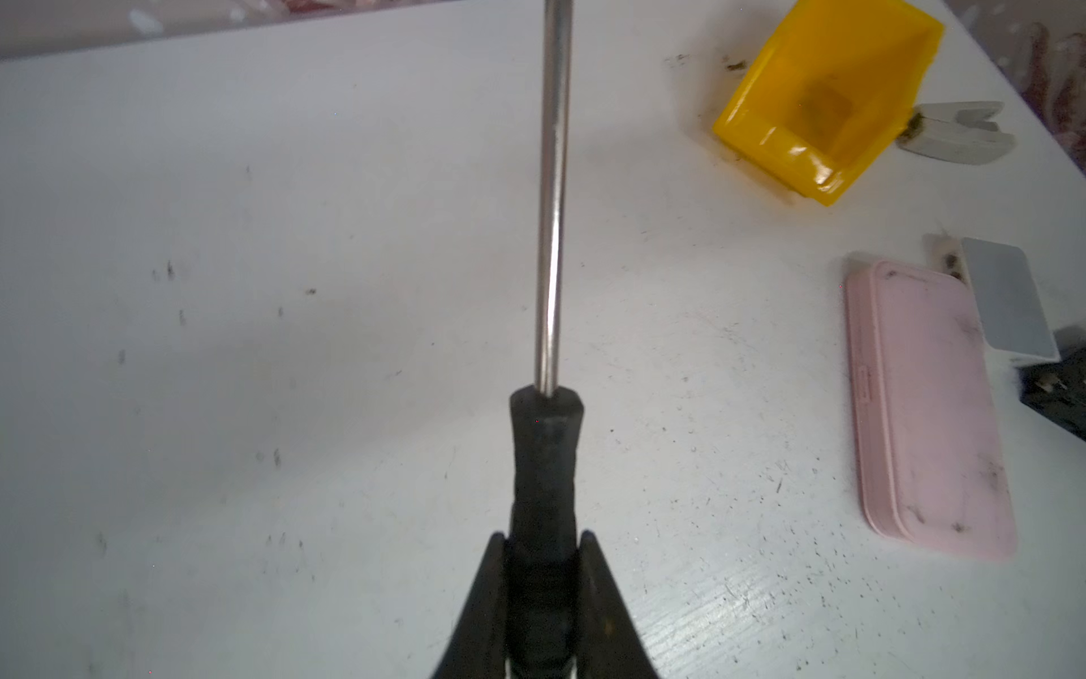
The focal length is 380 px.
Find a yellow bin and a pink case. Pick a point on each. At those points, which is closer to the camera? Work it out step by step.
Yellow bin: pixel (820, 107), depth: about 39.6 cm
Pink case: pixel (933, 477), depth: about 26.2 cm
Compare the depths: 26.2 < 39.6
Closer: pink case
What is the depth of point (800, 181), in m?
0.330
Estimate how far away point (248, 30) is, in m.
0.346
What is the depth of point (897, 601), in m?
0.263
